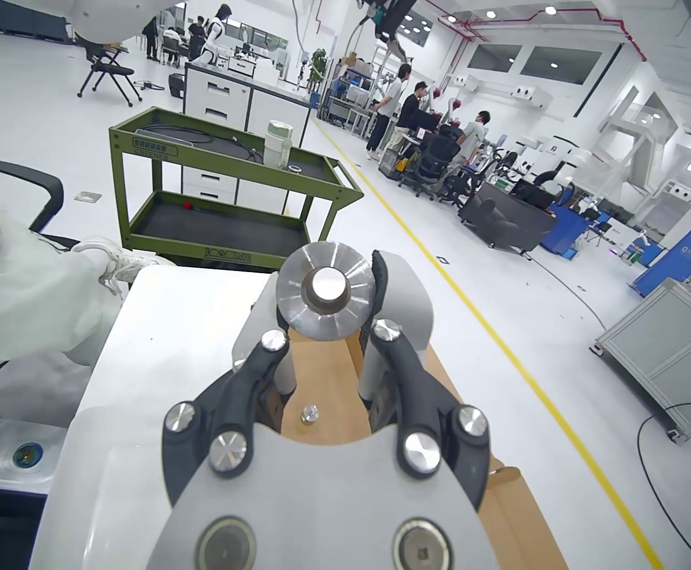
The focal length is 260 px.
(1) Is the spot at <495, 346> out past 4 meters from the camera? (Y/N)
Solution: N
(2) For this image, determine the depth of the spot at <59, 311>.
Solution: Seen from the camera, the spot at <59, 311> lies at a depth of 42.0 centimeters.
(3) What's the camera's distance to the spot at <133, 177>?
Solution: The depth of the spot at <133, 177> is 183.5 centimeters.
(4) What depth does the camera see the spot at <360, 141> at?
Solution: From the viewpoint of this photo, the spot at <360, 141> is 577.3 centimeters away.
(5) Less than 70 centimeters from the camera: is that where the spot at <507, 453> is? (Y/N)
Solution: N
